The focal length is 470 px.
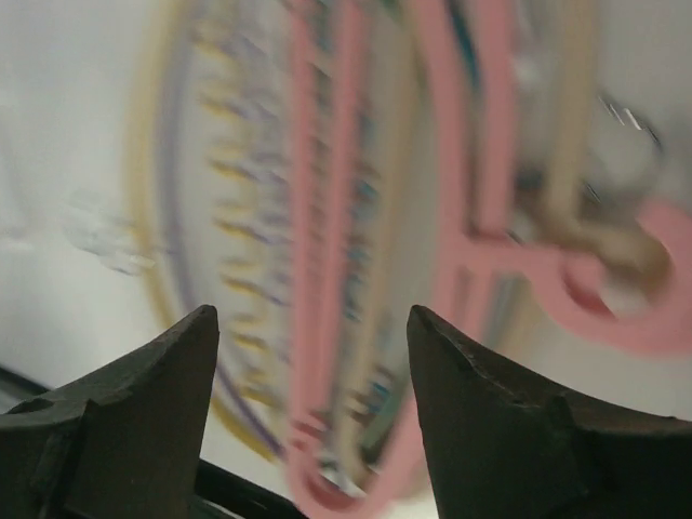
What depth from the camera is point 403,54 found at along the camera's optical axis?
0.290m

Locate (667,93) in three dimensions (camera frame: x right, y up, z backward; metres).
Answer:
(0.169, 0.087, -0.253)

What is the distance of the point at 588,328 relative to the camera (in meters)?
0.261

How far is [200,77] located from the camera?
36.6 centimetres

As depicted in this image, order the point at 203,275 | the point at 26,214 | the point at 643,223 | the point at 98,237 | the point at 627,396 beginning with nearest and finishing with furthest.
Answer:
the point at 643,223
the point at 627,396
the point at 203,275
the point at 98,237
the point at 26,214

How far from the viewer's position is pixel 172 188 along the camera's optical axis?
0.396m

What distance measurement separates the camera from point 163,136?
39.0 cm

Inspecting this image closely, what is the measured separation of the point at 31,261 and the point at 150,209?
19.6 cm

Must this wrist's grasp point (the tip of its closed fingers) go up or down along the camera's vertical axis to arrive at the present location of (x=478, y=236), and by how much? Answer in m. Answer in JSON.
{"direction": "up", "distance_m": 0.031}

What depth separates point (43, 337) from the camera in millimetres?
507

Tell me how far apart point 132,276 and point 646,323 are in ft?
1.327

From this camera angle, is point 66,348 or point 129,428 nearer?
point 129,428

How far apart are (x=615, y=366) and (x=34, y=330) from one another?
1.861 feet

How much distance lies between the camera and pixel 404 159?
308 millimetres

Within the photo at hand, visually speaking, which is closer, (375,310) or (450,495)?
(450,495)

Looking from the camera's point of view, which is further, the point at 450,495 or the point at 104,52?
the point at 104,52

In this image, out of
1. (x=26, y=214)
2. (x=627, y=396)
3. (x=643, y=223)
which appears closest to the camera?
(x=643, y=223)

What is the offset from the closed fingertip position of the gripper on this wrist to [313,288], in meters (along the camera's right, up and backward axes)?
(-0.013, -0.003, -0.180)

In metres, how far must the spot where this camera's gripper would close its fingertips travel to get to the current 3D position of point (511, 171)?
0.169

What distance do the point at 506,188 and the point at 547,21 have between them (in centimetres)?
8.8

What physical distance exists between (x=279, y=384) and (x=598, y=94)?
0.983ft

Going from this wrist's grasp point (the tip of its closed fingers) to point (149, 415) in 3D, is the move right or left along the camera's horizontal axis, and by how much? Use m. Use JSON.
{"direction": "left", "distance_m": 0.026}

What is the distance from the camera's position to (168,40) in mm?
372

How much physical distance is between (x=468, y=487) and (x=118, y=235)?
0.421 metres

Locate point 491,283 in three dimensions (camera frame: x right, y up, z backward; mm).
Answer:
(86, -15, -283)

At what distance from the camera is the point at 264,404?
15.49 inches

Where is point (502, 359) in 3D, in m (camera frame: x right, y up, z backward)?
(0.033, -0.021, -0.101)
